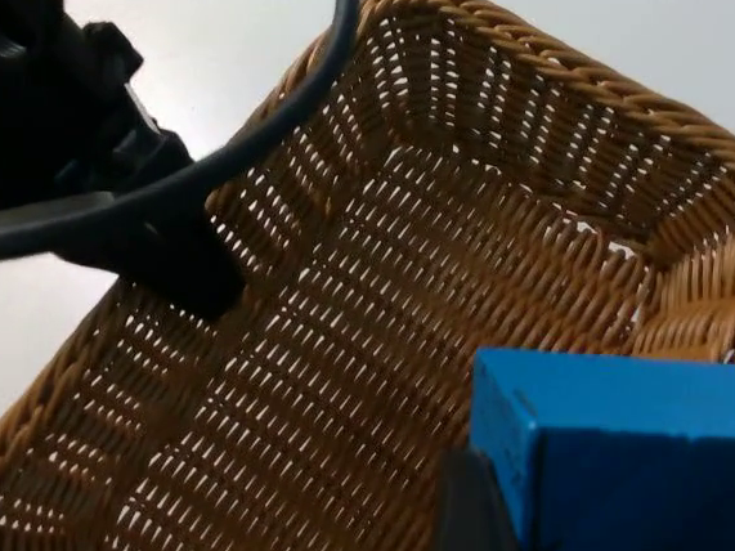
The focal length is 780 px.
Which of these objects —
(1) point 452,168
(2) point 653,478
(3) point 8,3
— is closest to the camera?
(2) point 653,478

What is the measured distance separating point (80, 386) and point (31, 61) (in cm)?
13.5

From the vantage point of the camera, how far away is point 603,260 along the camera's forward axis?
392 mm

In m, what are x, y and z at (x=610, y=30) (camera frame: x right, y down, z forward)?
(0.159, -0.161, 0.527)

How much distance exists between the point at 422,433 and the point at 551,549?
268 millimetres

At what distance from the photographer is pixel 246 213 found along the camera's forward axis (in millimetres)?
331

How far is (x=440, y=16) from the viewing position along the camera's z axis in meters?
0.350

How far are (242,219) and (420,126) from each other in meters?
0.120

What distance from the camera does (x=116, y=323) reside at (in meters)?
0.306

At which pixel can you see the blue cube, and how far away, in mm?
(623, 466), 93 mm

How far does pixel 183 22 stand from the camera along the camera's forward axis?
56.7 cm

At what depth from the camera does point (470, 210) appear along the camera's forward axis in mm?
407

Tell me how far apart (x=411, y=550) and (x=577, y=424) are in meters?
0.263

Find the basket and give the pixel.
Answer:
[391,298]

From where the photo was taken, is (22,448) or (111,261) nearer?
(111,261)

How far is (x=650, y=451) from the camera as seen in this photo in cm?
9.3

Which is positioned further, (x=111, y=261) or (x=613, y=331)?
(x=613, y=331)

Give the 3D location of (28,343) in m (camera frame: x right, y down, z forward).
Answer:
(-0.193, 0.039, 0.446)

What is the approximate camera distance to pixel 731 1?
529 mm
